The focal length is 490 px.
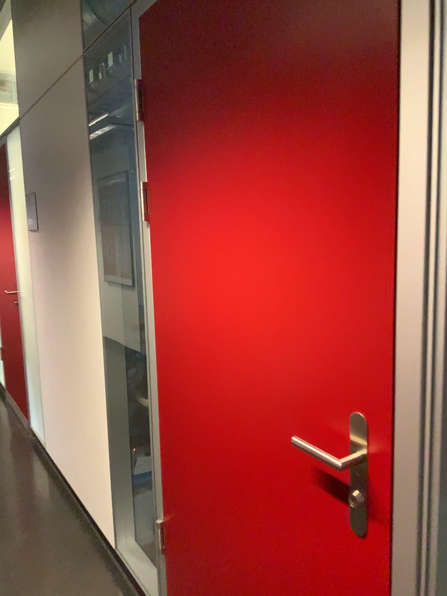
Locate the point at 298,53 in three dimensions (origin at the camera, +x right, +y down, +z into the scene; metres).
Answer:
(0.14, -0.44, 0.92)

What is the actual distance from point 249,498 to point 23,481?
7.15 ft

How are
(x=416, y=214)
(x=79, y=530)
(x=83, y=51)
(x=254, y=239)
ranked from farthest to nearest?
(x=79, y=530), (x=83, y=51), (x=254, y=239), (x=416, y=214)

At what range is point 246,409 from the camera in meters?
1.19

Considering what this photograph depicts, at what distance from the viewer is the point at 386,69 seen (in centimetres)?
76

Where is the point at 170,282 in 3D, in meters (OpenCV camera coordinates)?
(-0.16, -0.03, 1.48)

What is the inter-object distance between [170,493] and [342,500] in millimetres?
836

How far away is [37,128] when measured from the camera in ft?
8.23

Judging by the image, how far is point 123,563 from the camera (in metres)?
2.11

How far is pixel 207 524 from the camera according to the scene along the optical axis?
141 centimetres

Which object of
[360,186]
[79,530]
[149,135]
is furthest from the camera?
[79,530]

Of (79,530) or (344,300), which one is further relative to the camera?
(79,530)

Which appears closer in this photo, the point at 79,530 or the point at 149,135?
the point at 149,135

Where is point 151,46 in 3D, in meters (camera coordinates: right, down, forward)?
(-0.21, -0.71, 1.44)

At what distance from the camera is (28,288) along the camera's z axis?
345cm

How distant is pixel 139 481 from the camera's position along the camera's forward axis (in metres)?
1.84

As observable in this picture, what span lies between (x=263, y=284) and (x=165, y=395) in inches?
26.4

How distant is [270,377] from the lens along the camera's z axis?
1099 millimetres

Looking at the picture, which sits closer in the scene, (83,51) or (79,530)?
(83,51)

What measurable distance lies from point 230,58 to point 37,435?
3.02 metres

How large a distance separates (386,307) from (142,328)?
1.40 m

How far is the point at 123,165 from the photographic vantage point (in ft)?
6.57

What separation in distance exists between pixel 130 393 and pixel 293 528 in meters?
1.16
